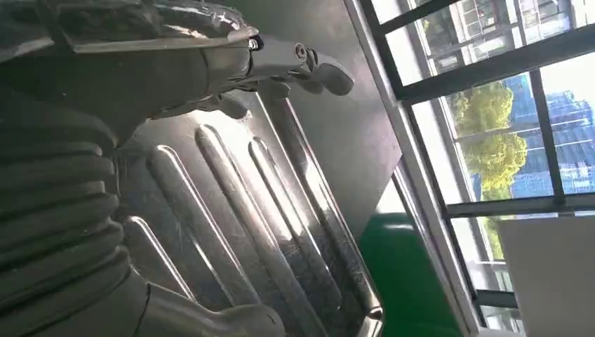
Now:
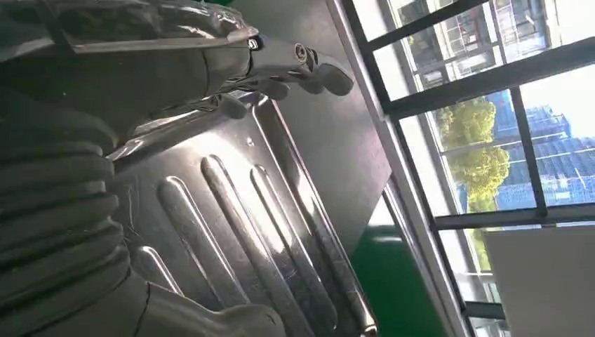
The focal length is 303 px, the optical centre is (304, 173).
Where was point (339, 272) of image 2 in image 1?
[343, 252]
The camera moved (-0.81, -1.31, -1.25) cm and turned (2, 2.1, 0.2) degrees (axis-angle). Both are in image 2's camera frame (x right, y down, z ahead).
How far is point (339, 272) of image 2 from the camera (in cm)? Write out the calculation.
Match in image 1: (343, 252)
Lens distortion: small
Corrected for the turn = (343, 252) rotated by (-2, -2.1, -0.2) degrees = (332, 263)
Shift in y = 263 - 272 = -9 px, too small to triangulate
Depth ≈ 31.0 cm
